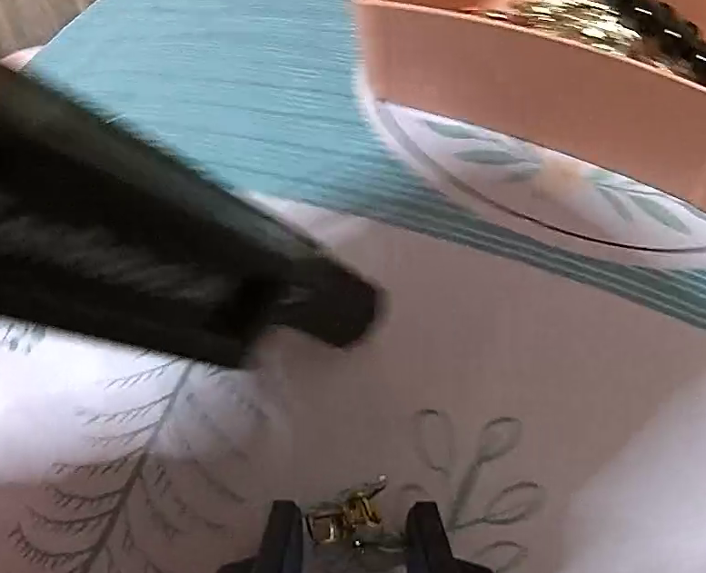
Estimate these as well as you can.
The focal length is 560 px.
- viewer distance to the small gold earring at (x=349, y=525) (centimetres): 12.3
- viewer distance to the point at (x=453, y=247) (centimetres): 16.9
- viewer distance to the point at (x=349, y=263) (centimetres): 17.0
